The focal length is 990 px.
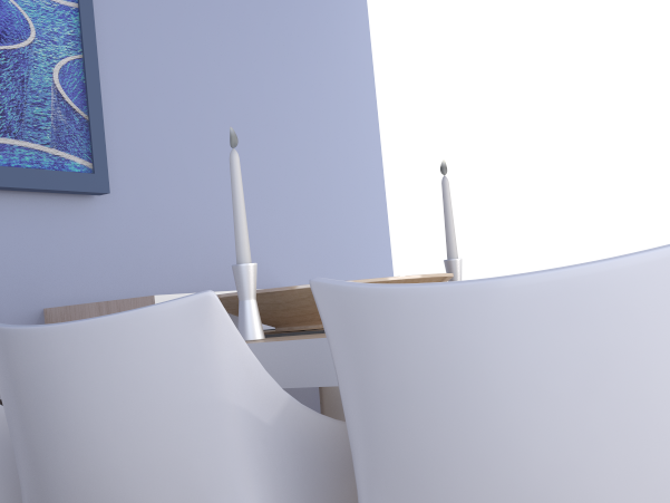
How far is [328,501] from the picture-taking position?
1281 millimetres

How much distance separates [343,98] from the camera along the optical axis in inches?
181

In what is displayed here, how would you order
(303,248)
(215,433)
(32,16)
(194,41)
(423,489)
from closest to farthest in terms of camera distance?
(423,489)
(215,433)
(32,16)
(194,41)
(303,248)

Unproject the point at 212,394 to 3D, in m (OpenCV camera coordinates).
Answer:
(-0.15, 0.17, 1.16)

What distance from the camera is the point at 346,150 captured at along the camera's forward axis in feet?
14.9

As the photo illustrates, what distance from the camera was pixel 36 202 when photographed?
298 centimetres

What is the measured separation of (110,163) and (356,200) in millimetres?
1556

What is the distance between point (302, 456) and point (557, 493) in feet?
1.39

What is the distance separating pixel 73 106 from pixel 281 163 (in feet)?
3.95

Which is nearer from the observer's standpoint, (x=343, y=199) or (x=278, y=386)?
(x=278, y=386)

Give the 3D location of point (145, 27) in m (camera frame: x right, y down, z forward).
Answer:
(-0.67, -0.79, 3.49)

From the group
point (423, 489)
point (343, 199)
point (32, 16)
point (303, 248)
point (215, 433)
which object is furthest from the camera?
point (343, 199)

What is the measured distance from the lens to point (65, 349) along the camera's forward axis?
3.94ft

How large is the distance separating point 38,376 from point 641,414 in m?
0.74

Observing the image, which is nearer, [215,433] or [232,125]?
[215,433]

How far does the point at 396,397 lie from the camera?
99 centimetres

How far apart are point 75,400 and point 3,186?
174 cm

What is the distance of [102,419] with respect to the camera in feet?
3.93

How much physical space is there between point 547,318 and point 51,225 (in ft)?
7.86

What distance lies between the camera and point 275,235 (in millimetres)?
4012

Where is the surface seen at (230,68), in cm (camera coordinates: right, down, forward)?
(-41, -72, 388)

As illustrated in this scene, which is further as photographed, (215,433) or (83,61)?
(83,61)

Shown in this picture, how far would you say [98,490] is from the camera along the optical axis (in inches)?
48.2
